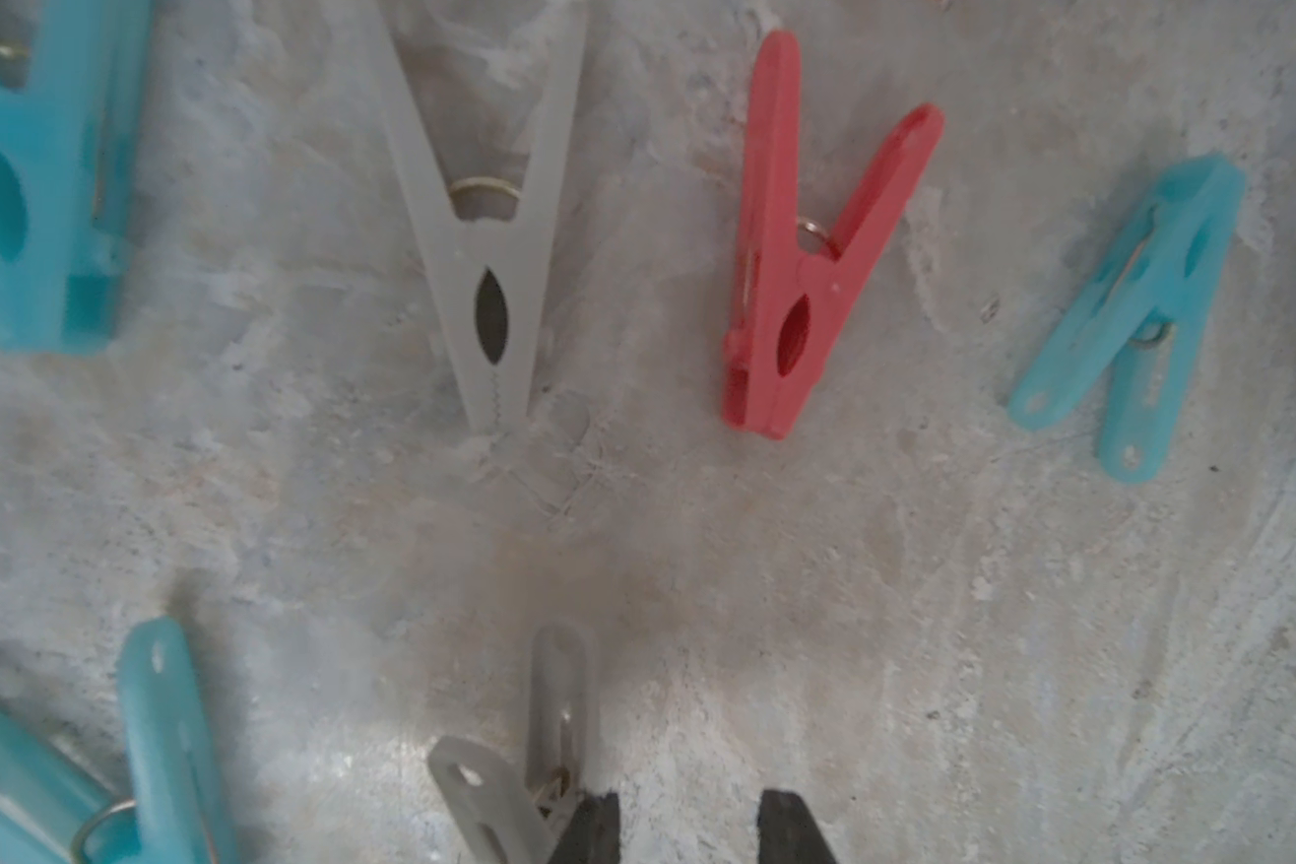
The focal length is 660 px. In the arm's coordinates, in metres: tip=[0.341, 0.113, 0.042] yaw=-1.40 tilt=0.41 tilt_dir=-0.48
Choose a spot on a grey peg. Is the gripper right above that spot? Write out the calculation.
Grey peg: pixel (487, 800)
Going straight down, the gripper lands at: (653, 715)
Offset right in the image ~ -0.029 m
Offset up in the image ~ -0.008 m
Image right, in the arm's axes = (cos(yaw), sin(yaw)) = (cos(-1.40), sin(-1.40)) = (0.170, -0.985)
Image up, in the arm's axes = (-sin(yaw), cos(yaw)) = (0.985, 0.170)
Move = offset right * image right + offset up * image up = -0.029 * (0.170, -0.985) + (-0.008) * (0.985, 0.170) = (-0.013, 0.027) m
Goal = tip + move = (0.341, 0.113) + (-0.013, 0.027) = (0.328, 0.140) m
Length of the move = sqrt((-0.013)**2 + 0.027**2) = 0.030 m
Lined up (within 0.02 m)? 0.030 >= 0.02, so no
